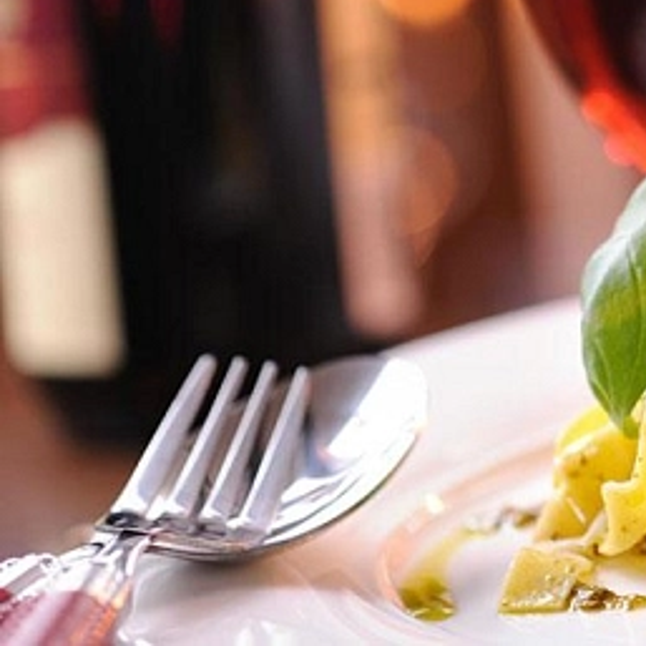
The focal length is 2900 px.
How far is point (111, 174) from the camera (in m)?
0.62
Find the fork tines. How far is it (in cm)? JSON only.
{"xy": [217, 456], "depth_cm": 47.7}
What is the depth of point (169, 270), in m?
0.63
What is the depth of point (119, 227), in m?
0.63
